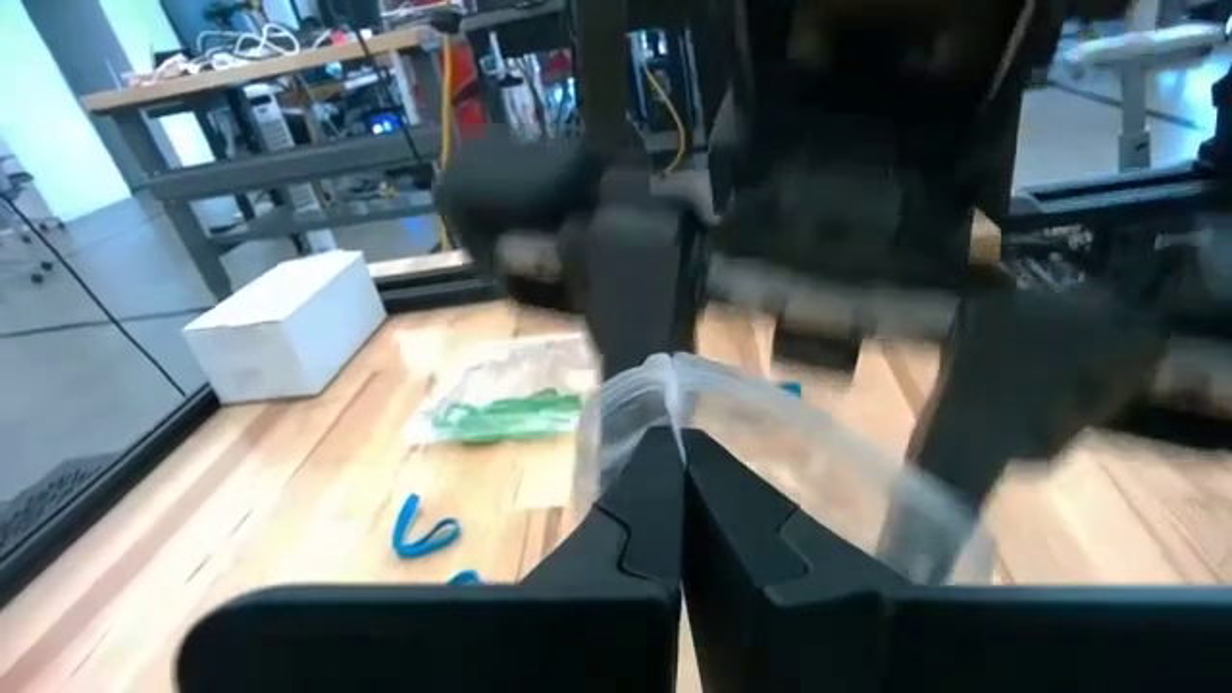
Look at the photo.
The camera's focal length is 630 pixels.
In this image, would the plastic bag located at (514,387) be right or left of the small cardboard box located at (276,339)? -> Right.
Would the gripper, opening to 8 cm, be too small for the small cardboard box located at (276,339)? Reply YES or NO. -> YES.
